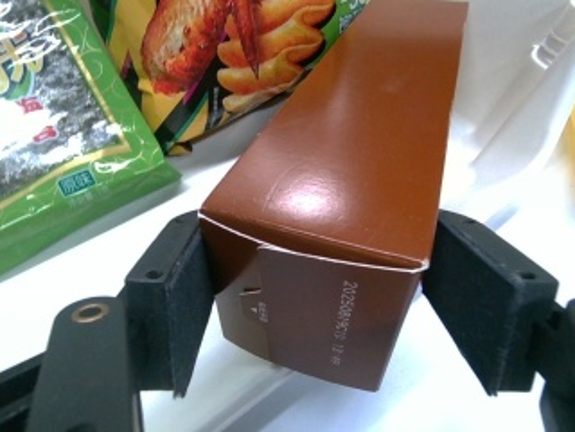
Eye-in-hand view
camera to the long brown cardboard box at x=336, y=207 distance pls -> Approx. 8.2 centimeters.
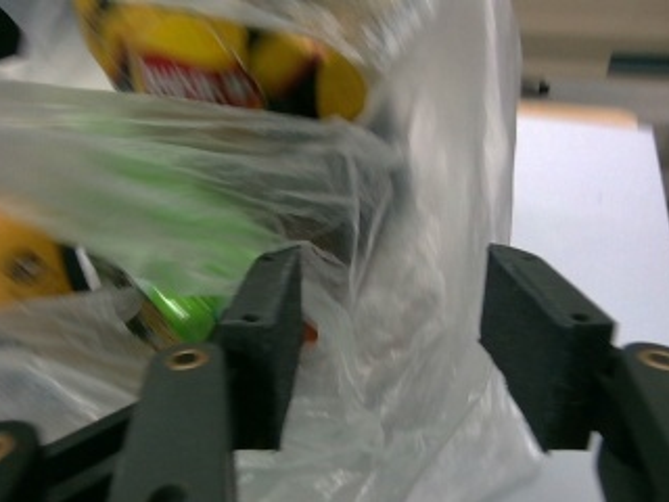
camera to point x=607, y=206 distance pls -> Approx. 34.7 centimeters.
